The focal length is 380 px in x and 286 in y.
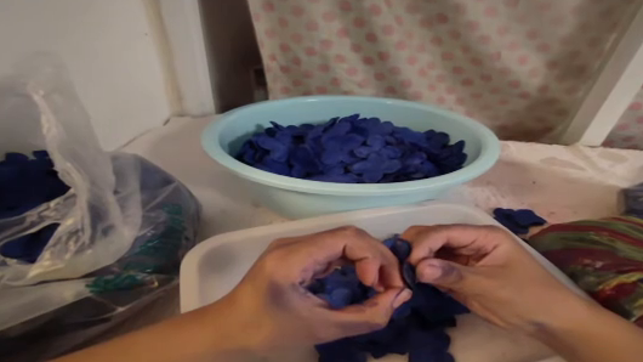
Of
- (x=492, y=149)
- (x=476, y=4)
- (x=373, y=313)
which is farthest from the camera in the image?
(x=476, y=4)

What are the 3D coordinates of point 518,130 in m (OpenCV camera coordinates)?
(0.460, -0.157, 0.869)

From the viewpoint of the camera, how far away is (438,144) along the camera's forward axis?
1.743ft

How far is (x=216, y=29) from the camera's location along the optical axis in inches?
35.73

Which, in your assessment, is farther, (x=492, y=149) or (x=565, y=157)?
(x=565, y=157)

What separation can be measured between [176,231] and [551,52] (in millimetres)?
794

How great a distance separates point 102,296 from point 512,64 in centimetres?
82.1

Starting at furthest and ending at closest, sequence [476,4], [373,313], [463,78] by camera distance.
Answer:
[463,78] > [476,4] > [373,313]

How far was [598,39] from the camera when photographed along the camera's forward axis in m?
0.702

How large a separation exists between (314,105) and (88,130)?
307 millimetres

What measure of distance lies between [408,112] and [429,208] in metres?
0.239

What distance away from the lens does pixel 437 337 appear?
0.302m

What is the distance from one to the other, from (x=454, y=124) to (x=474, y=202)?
0.478 feet

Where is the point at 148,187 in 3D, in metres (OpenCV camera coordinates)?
(-0.172, 0.009, 0.388)

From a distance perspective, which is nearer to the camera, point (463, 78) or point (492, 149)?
point (492, 149)

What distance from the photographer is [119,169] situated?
377 mm

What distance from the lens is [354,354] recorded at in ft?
0.951

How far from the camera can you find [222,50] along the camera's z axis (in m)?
0.942

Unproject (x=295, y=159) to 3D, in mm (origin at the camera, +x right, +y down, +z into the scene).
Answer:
(-31, -34, 467)

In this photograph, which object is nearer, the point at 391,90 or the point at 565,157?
the point at 565,157

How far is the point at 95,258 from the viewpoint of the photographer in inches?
10.85

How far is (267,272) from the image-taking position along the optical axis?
186mm

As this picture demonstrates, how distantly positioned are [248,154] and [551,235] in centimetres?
34.8
